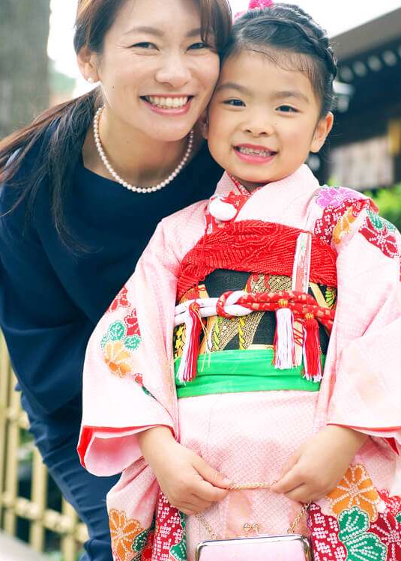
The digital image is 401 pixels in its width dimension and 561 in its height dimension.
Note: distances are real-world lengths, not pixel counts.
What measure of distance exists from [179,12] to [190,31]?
54 mm

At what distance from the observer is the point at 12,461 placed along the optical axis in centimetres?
477

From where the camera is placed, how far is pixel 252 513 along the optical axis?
69.6 inches

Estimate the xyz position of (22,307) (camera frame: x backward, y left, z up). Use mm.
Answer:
(-2738, 573, -86)

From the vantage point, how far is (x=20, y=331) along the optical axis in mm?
2696

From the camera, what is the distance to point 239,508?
5.81 ft

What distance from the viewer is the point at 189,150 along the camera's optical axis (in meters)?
2.45

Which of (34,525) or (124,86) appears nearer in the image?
(124,86)

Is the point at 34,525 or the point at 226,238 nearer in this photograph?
the point at 226,238

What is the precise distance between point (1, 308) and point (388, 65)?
301 inches

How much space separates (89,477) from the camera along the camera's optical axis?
253 cm

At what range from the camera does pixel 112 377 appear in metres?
1.94

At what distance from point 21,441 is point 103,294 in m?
2.67

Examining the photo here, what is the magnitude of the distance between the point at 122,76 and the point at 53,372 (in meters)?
1.00

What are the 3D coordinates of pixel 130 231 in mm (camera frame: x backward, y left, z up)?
(-2472, 207, 143)

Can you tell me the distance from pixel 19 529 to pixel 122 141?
3082mm

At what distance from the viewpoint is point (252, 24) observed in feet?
6.66

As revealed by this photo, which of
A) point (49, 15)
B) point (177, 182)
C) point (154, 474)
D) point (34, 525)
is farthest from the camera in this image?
point (49, 15)

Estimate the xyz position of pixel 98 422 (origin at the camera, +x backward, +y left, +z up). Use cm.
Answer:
(-188, 22, -31)

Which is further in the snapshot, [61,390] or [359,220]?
[61,390]

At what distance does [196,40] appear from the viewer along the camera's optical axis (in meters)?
2.10

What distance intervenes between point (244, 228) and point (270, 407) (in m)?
0.41

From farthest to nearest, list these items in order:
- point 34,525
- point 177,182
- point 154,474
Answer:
point 34,525, point 177,182, point 154,474
